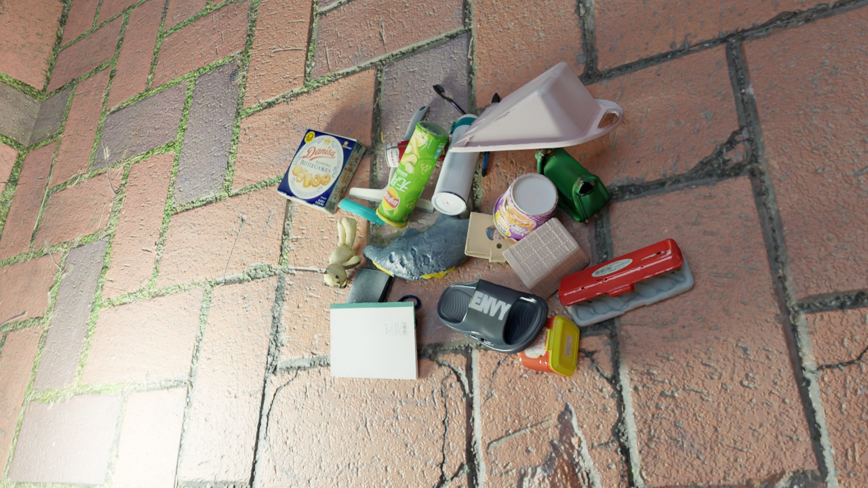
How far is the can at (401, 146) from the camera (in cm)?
130.9
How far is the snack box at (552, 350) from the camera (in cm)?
102.5
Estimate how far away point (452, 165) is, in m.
1.197
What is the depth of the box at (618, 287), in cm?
100.8
